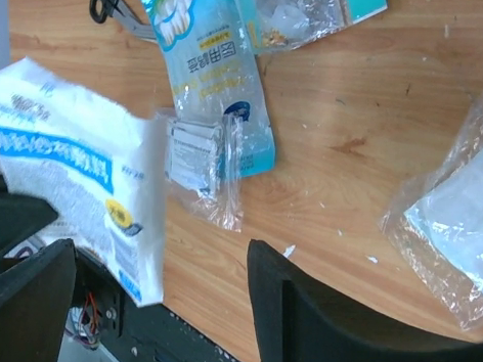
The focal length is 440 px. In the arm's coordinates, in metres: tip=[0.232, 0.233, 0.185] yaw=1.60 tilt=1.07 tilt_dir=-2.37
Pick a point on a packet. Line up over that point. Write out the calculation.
Packet: at (74, 160)
Where the gripper would land: (393, 197)
Gap right in the image: about -0.043 m
Gap up in the image: about 0.028 m
Image right, in the arm's axes = (cos(yaw), sin(yaw)) = (cos(1.60), sin(1.60)) = (-0.029, 1.000)
Image up, in the arm's axes = (-sin(yaw), cos(yaw)) = (-1.000, -0.029)
Move = gap right * image right + gap up * image up = -0.043 * (-0.029, 1.000) + 0.028 * (-1.000, -0.029) = (-0.027, -0.044) m
Goal = tip + move = (0.232, 0.233) + (-0.027, -0.044) = (0.205, 0.189) m
Distance to move = sqrt((-0.027)^2 + (-0.044)^2) = 0.052 m
Lined up before the move (within 0.02 m)? 0.052 >= 0.02, so no
